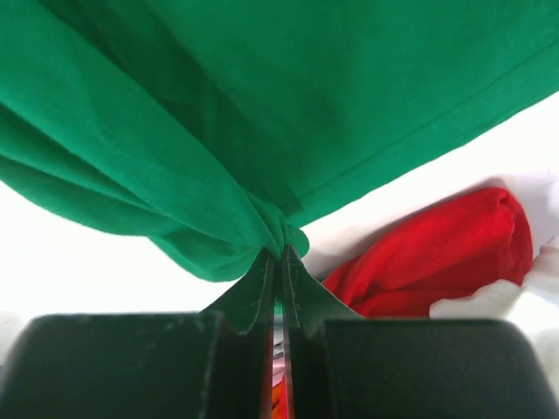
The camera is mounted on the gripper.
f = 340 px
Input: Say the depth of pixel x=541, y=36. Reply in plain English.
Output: By my estimate, pixel x=541, y=36 is 0.128 metres from the camera.
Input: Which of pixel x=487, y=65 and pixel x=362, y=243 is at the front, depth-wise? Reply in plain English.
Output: Between pixel x=487, y=65 and pixel x=362, y=243, the lens is nearest to pixel x=487, y=65.
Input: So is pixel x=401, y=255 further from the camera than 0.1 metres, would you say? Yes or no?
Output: Yes.
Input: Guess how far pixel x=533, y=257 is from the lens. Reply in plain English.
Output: The depth of pixel x=533, y=257 is 0.234 metres.
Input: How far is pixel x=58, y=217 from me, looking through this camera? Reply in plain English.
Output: Along the camera's viewing axis, pixel x=58, y=217 is 0.166 metres out.
